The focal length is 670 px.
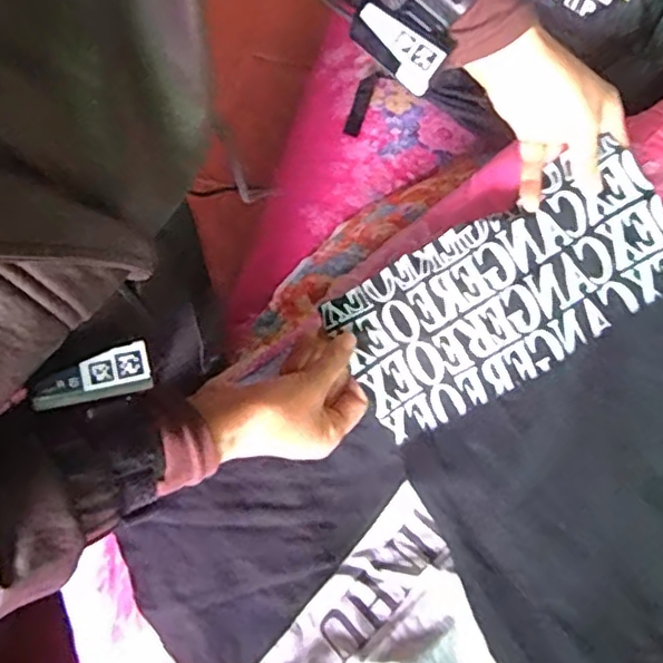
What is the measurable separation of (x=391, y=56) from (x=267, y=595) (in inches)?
15.99

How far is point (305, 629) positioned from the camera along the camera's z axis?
532mm

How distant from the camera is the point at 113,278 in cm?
27.3

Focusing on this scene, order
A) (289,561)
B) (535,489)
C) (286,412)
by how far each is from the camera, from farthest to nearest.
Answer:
(289,561)
(535,489)
(286,412)

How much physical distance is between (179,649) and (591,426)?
1.134 feet

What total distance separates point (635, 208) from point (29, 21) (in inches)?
16.38

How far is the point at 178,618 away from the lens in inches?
21.14

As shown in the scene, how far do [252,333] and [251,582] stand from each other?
0.373m

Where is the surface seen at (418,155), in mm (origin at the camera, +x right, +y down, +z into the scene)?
(126, -256, 937)

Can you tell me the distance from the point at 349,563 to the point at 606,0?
784 mm

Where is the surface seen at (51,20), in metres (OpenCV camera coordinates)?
(-0.095, -0.106, 0.220)

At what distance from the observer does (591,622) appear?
1.541ft

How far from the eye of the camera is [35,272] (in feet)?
0.800

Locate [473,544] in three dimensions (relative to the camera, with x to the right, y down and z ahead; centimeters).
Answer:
(10.3, 15.1, 49.8)

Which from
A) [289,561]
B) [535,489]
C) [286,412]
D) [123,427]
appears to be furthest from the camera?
[289,561]

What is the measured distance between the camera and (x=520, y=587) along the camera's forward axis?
48.6 centimetres

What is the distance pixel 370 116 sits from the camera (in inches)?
37.68

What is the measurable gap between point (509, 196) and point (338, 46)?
590 millimetres

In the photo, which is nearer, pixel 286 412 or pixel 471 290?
pixel 286 412

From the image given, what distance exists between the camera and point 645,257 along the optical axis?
47.0 centimetres

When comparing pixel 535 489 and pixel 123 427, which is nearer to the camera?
pixel 123 427

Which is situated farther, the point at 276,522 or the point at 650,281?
the point at 276,522

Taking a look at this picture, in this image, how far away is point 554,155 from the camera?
49.9cm
